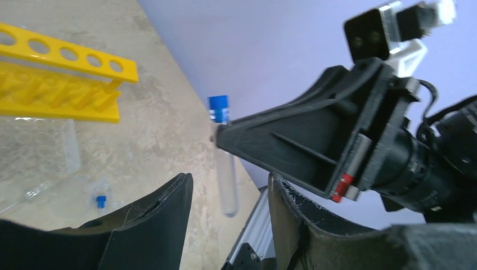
Versus the blue-capped test tube at (217, 101), is the yellow tube rack at (55, 95) further right or further left in the image?
[A] right
[B] left
B

Which way does the yellow tube rack at (55, 95) need to move relative to the camera to reach the blue-capped test tube at (217, 101), farther or closer?
[A] farther
[B] closer
B

